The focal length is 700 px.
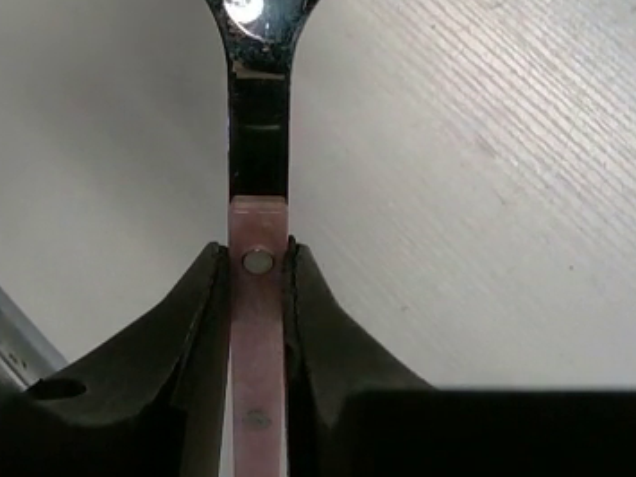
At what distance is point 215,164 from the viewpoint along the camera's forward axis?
1.046ft

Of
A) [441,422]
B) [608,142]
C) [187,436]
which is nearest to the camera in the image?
[441,422]

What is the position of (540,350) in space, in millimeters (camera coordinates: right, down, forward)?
(94, 47, 304)

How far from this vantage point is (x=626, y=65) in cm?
28.9

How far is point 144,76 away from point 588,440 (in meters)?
0.313

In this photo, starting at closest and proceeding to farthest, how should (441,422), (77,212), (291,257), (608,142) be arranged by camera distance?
(441,422) < (291,257) < (608,142) < (77,212)

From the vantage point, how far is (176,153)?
0.321m

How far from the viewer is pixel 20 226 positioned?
1.103 feet

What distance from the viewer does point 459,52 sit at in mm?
298

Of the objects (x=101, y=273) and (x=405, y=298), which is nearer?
(x=405, y=298)

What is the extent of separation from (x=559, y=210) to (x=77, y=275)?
221mm

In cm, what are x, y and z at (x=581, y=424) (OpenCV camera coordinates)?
(1.2, 0.9, 3.4)

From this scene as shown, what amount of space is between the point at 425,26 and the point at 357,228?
0.093m

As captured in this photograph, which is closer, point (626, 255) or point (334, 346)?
point (334, 346)

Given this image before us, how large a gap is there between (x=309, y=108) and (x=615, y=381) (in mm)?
173

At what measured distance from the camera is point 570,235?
0.298 m

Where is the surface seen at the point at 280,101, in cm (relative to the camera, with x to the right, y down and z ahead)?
(-0.7, -2.4, 12.2)

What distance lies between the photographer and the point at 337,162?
0.310 m

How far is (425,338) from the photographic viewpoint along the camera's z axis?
0.311m

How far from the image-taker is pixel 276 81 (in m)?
0.120

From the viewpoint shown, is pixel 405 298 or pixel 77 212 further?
pixel 77 212

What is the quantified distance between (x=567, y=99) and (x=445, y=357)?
12.1 cm
